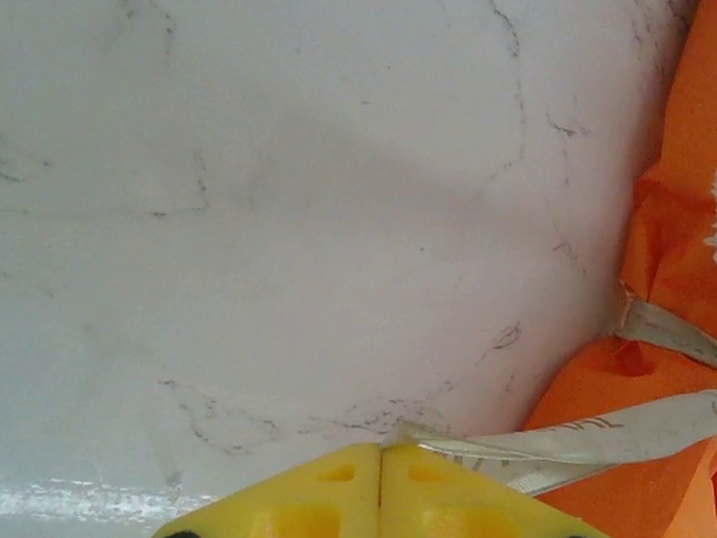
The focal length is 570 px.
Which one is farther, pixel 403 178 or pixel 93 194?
pixel 403 178

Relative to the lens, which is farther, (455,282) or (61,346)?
(455,282)

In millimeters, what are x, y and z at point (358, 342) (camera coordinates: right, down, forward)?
(0, 20, 157)

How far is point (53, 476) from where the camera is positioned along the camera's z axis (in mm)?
118

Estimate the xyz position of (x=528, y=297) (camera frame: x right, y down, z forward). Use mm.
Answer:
(59, 10, 196)

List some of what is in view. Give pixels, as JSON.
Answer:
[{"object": "ribbon", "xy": [611, 431]}]

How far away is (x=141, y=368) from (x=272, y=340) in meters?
0.031

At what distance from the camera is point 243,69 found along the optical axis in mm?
121

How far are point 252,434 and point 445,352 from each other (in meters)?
0.066

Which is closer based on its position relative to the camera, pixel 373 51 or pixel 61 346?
pixel 61 346

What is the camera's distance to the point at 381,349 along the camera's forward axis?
162mm

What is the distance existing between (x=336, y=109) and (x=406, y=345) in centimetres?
7.0

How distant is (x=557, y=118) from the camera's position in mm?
181

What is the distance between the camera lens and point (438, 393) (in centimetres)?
18.1

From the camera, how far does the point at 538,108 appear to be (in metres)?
0.175

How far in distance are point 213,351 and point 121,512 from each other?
42mm

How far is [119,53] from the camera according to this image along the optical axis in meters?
0.108

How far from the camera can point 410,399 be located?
0.571ft
